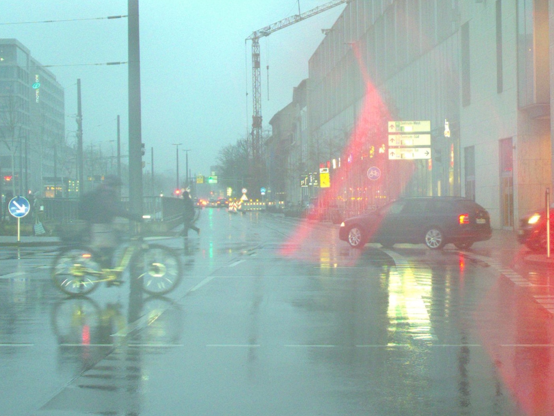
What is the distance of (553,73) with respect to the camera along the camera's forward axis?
4829 centimetres

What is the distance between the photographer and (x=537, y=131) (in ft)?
166

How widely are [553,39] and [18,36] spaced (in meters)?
19.5

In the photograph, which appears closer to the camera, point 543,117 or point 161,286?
point 161,286

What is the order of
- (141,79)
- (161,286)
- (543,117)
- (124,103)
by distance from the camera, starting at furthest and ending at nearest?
1. (543,117)
2. (141,79)
3. (124,103)
4. (161,286)

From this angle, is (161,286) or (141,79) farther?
(141,79)

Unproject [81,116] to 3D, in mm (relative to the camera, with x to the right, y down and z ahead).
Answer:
(-5693, -2646, 39742)

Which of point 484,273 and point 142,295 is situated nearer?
point 142,295

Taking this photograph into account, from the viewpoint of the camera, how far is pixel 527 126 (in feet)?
168

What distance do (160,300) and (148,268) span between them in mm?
477

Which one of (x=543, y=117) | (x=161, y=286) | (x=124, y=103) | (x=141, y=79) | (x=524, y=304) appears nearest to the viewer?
(x=161, y=286)

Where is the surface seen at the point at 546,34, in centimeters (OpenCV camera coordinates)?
(953, -610, 4814)

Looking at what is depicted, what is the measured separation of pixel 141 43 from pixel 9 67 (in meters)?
7.49

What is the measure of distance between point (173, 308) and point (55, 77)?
71.9 ft

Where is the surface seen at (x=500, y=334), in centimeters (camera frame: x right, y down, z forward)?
(919, 515, 5596)

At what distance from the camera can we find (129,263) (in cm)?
1865

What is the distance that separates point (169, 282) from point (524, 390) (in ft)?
129

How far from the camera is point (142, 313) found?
61.7 feet

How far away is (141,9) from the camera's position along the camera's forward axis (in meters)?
45.7

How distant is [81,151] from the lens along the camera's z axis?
130 feet

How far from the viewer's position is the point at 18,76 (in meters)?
39.3

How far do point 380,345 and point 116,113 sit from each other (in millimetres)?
20884

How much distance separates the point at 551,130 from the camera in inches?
1999
